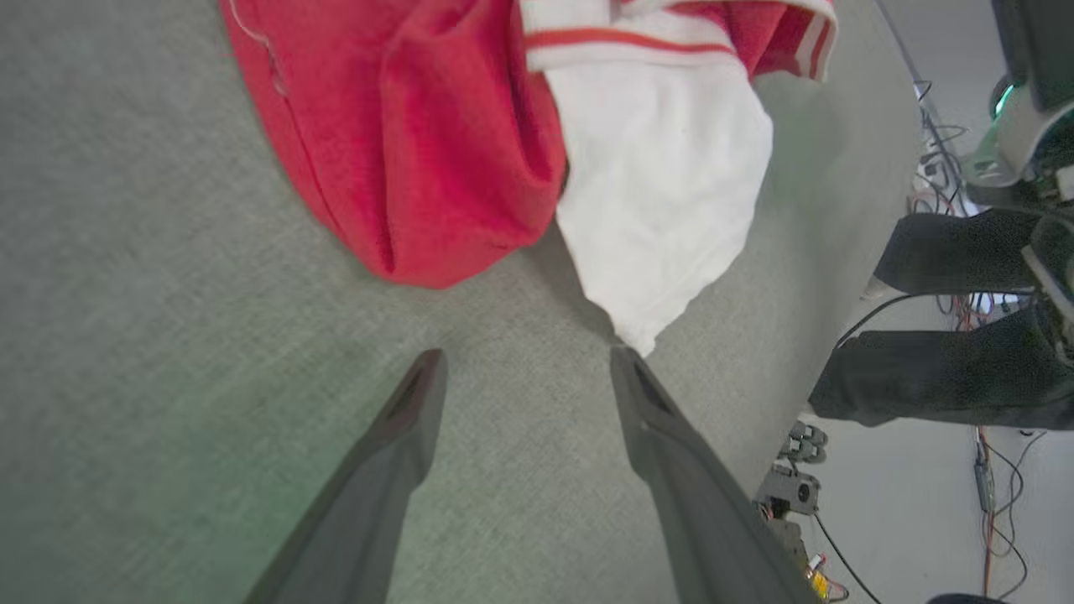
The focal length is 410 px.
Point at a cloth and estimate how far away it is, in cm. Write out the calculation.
Position in the image: (408, 111)
Edge pixels: (282, 163), (524, 67)
Apparent size = sqrt((524 - 282)^2 + (163 - 67)^2) = 260 px
Actual size: about 7.5 cm
Depth = focal length * actual size / apparent size = 410 * 7.5 / 260 = 11.8 cm
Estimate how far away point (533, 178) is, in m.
0.118
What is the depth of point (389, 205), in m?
0.120
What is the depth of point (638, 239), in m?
0.154
